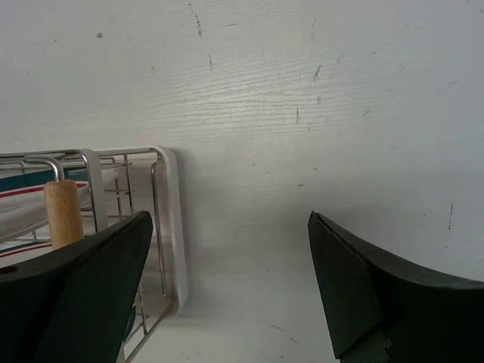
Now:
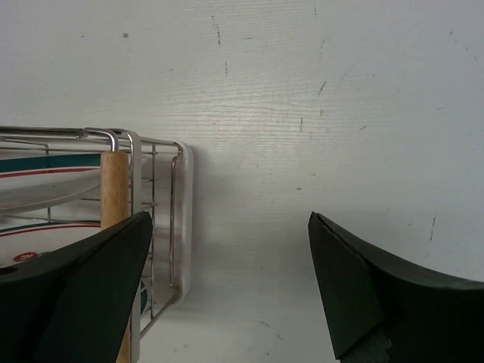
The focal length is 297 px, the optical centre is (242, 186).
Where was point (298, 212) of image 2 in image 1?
[301, 210]
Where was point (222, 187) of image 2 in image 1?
[219, 189]
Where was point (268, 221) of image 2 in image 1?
[270, 222]
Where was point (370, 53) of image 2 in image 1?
[369, 27]
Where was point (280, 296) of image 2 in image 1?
[289, 298]
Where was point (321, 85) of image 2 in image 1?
[315, 70]
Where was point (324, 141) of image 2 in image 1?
[323, 131]
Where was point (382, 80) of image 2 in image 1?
[384, 57]
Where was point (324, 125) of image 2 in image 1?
[322, 114]
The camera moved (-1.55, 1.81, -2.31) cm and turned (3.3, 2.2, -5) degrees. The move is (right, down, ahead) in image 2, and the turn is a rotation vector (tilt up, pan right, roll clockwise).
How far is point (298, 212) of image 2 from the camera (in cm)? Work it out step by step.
Same point in image 1: (301, 210)
Lens distortion: small
Corrected for the turn = (301, 210) rotated by (-3.3, -2.2, 5) degrees = (287, 232)
Disparity in y = 232 - 212 = 20 px
Pixels from centre = 232 - 186 = 46 px
Depth = (focal length * move down - pixels from centre * move ahead) / disparity = (297 * 1.81 - 46 * (-2.31)) / 20 = (537.57 - (-106.26)) / 20 = 643.83 / 20 = 32.2 cm
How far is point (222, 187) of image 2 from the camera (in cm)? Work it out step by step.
Same point in image 1: (219, 189)
Lens distortion: small
Corrected for the turn = (219, 189) rotated by (-3.3, -2.2, 5) degrees = (207, 204)
Disparity in y = 204 - 187 = 17 px
Pixels from centre = 204 - 186 = 18 px
Depth = (focal length * move down - pixels from centre * move ahead) / disparity = (297 * 1.81 - 18 * (-2.31)) / 17 = (537.57 - (-41.58)) / 17 = 579.15 / 17 = 34.1 cm
